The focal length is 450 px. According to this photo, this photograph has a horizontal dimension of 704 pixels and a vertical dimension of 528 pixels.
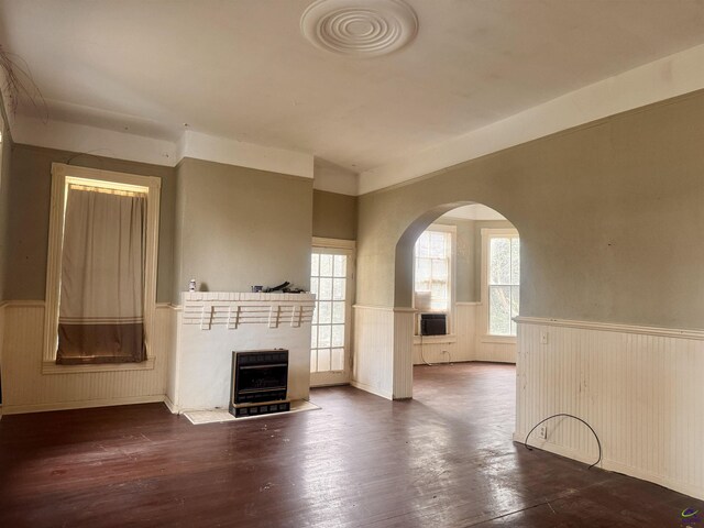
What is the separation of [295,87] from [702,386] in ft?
12.4

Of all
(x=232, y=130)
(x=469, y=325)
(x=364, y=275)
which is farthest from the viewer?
(x=469, y=325)

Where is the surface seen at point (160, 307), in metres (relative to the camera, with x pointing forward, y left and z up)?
(5.38, 2.28, -0.52)

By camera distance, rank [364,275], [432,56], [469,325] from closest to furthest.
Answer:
[432,56]
[364,275]
[469,325]

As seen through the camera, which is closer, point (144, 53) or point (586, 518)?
point (586, 518)

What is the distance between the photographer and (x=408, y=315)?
19.6 feet

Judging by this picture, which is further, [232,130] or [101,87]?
[232,130]

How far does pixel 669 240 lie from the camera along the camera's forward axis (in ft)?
10.7

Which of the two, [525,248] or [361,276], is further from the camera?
[361,276]

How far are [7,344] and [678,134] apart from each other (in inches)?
247

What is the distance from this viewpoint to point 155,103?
4.35m

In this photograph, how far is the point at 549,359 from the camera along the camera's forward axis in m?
3.98

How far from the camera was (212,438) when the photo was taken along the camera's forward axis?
13.4 feet

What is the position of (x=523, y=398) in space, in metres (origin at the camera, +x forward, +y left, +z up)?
(4.16, -1.57, -1.24)

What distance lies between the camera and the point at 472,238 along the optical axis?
914 cm

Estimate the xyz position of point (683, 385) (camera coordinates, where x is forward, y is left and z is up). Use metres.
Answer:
(3.13, -2.29, -0.84)

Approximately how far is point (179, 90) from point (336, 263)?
323cm

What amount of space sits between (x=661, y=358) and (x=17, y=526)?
423 cm

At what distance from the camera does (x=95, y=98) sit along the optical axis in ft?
14.0

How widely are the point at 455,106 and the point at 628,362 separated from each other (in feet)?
8.53

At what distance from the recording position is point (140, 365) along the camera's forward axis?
526cm

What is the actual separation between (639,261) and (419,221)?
264 centimetres

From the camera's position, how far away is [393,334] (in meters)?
5.81
